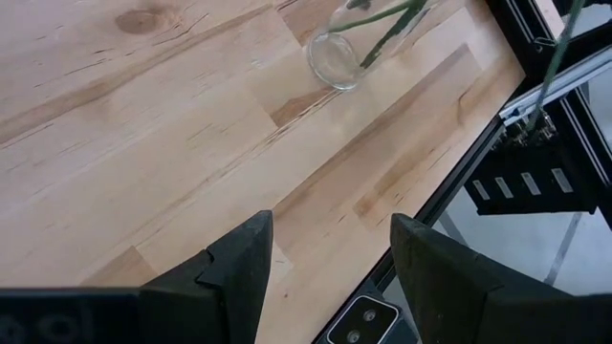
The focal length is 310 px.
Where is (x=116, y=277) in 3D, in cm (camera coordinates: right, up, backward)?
(-11.0, -5.9, -17.5)

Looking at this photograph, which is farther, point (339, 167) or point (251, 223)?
point (339, 167)

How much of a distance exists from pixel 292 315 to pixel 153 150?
0.481ft

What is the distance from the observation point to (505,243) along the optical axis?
1750 mm

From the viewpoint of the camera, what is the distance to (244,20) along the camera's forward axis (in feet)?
0.784

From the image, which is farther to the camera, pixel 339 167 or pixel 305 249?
pixel 339 167

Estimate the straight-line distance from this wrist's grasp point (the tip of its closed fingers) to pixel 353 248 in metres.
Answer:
0.151

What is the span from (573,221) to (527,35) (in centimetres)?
241.0

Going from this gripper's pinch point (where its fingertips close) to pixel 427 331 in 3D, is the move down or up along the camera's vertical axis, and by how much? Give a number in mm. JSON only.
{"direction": "down", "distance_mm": 22}

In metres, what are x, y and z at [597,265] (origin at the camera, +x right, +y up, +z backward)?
(2.082, -0.654, -2.207)

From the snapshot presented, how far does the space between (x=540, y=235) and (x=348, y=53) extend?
7.383 feet

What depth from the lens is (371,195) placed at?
0.270 metres

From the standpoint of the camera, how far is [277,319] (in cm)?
21.4

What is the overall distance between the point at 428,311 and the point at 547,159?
1.672 feet

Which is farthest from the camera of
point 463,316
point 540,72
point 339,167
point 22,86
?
point 540,72

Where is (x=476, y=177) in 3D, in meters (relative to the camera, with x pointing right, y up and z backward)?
(0.312, -0.005, -0.570)

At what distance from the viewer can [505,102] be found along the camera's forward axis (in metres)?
0.395

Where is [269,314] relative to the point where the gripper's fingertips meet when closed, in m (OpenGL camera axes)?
(-0.037, -0.078, -0.103)

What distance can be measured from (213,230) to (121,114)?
9.2 centimetres

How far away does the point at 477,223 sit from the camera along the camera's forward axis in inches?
65.20

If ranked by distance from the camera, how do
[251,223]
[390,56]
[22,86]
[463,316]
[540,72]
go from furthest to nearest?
[540,72]
[390,56]
[22,86]
[251,223]
[463,316]

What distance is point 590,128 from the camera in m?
0.447

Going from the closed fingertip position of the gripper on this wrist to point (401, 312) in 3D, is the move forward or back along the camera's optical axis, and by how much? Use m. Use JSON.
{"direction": "forward", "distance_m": 0.090}

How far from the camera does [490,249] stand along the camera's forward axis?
1.675 m

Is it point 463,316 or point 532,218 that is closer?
point 463,316

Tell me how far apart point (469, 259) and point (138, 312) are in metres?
0.068

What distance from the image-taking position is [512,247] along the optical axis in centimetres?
177.4
